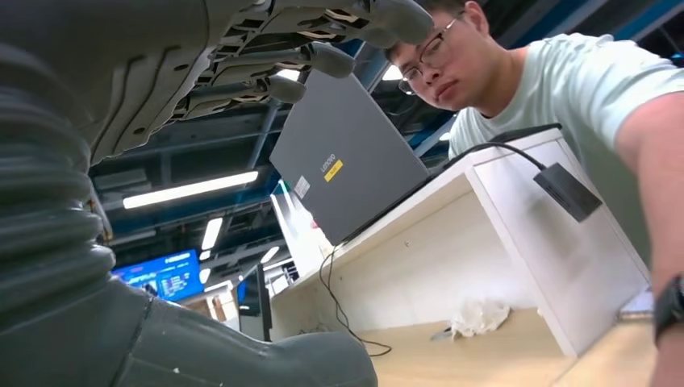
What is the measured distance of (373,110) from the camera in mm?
477
